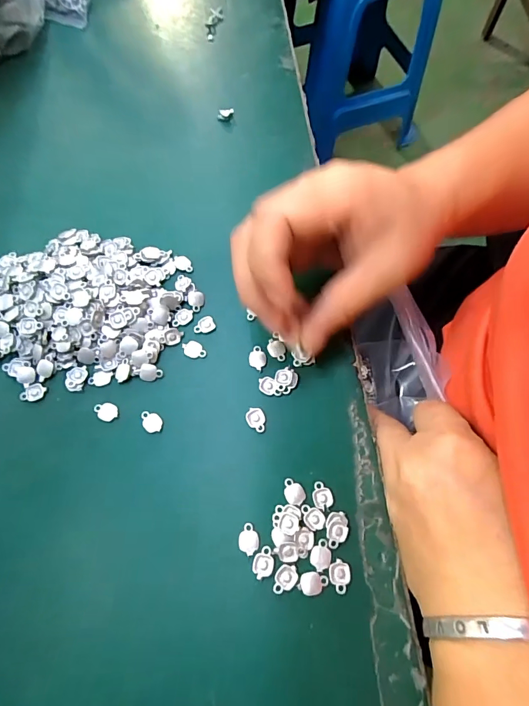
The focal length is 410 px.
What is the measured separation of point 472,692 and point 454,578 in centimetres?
3.6

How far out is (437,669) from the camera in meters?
0.158

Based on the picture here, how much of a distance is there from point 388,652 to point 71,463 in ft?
0.584

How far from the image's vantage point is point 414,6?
3.956 feet

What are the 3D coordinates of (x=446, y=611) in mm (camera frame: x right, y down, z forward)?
(72, 103, 162)

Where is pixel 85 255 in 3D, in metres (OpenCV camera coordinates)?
(-0.112, -0.061, 0.252)

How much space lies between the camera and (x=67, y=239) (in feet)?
0.865

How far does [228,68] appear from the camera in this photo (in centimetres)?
34.3

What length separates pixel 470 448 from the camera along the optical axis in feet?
0.608

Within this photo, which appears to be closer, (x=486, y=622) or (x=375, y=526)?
(x=486, y=622)

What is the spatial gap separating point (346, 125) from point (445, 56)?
0.614 metres

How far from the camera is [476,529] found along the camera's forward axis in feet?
0.545

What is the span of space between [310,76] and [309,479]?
3.755 ft

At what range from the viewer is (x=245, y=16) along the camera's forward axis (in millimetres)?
361

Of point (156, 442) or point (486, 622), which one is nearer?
point (486, 622)

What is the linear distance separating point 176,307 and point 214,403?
2.54 inches

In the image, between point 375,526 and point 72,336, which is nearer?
point 375,526

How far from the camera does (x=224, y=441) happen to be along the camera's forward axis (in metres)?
0.217

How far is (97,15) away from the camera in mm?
373

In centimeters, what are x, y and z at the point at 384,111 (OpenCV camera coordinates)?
(32.7, -66.2, 114.5)

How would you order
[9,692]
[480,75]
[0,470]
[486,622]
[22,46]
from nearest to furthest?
[486,622], [9,692], [0,470], [22,46], [480,75]

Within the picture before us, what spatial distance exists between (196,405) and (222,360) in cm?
3.0

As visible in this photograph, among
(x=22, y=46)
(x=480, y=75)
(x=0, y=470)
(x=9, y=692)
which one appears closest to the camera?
(x=9, y=692)
